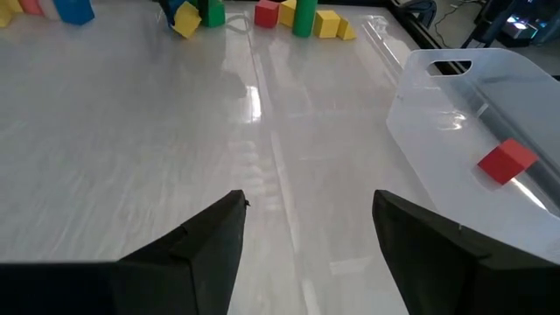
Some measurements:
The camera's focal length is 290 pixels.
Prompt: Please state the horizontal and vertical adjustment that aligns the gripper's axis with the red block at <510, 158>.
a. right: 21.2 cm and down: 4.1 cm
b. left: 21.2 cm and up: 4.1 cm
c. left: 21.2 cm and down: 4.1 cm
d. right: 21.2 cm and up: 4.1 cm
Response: a

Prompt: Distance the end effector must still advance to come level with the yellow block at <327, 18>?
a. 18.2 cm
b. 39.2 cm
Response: b

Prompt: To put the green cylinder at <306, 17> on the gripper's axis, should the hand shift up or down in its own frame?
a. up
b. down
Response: a

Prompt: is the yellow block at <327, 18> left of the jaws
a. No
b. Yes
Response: a

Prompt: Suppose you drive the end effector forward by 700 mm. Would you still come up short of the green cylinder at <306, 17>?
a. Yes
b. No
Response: b

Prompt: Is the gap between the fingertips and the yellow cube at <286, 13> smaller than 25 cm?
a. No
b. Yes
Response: a

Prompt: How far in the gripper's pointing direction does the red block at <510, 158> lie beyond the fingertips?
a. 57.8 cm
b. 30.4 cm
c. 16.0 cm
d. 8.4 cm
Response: c

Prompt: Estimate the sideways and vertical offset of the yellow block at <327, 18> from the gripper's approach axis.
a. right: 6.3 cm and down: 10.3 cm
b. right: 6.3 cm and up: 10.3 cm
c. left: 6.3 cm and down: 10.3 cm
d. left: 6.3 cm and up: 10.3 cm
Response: b

